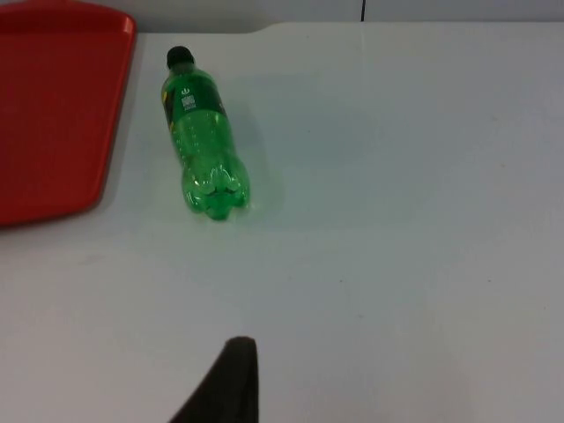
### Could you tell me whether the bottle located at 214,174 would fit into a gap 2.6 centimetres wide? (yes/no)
No.

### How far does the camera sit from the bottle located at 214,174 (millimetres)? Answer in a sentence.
In camera coordinates, the bottle located at 214,174 has a depth of 477 millimetres.

